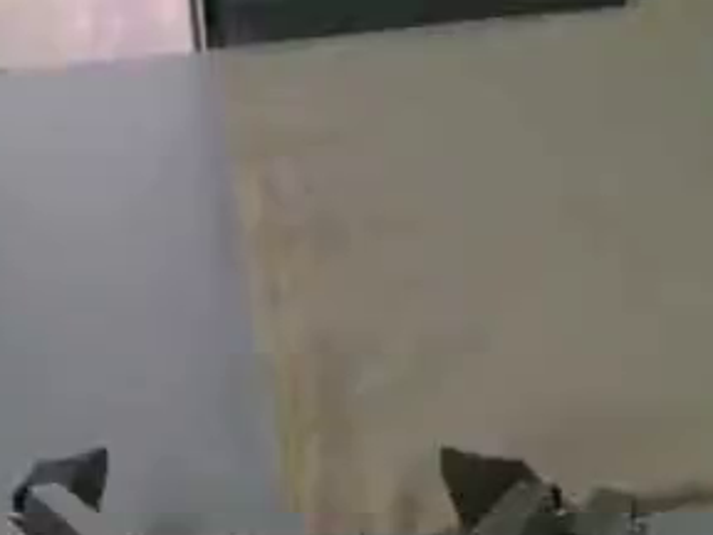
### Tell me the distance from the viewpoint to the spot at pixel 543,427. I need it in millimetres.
Looks like 266mm.

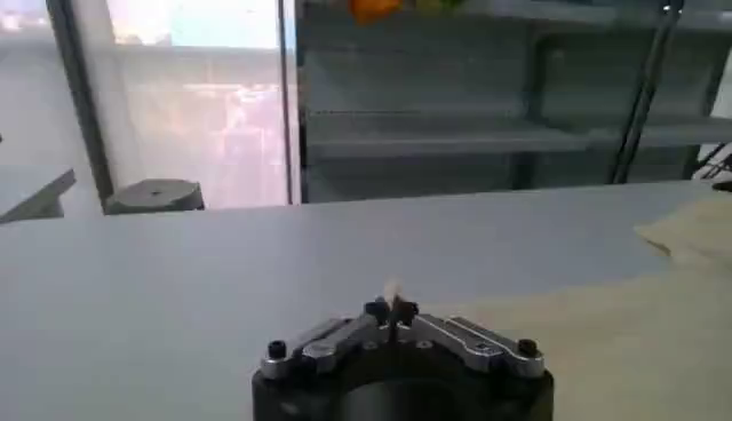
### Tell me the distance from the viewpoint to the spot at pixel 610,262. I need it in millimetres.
Looks like 356mm.

